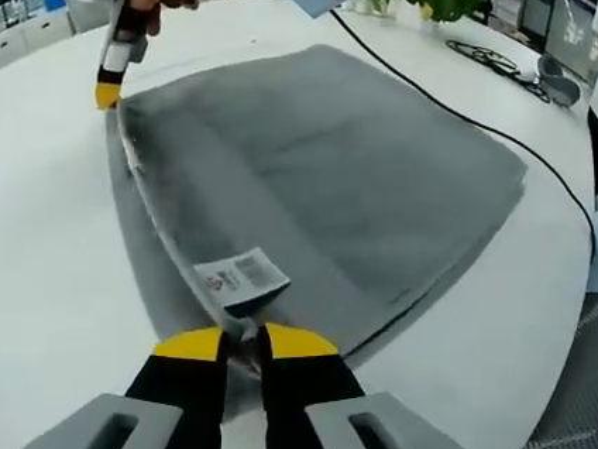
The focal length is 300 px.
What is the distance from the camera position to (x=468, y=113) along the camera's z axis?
0.341 meters

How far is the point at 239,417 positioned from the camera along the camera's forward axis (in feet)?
0.397

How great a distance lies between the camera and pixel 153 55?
1.333ft

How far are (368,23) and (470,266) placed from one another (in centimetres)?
71.1

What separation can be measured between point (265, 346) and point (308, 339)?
0.015 metres

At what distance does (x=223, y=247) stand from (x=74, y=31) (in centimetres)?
244.2

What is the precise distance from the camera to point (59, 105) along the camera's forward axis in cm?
29.4

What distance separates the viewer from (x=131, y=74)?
35.2 centimetres

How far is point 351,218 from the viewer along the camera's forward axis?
0.206 m

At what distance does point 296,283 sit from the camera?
0.557ft

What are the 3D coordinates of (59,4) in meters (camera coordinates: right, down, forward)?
(-2.312, -2.138, 1.622)

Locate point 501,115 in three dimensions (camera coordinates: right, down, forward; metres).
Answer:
(0.318, -0.152, 0.360)

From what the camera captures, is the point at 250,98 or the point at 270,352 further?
the point at 250,98

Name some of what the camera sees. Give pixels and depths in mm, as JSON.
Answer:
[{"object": "gray towel", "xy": [340, 172], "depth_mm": 235}]

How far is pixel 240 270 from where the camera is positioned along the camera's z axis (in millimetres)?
164

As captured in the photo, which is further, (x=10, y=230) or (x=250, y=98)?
(x=250, y=98)

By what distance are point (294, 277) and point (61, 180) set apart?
0.721ft

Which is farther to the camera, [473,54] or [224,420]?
[473,54]
